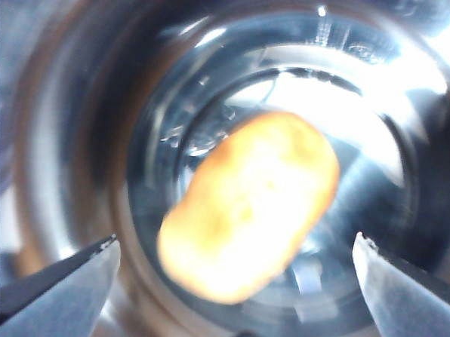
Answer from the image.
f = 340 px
Where is the orange-brown potato at (249,204) vertically relative to where my hand is pointing, in the wrist camera image (millimeters)?
17 millimeters up
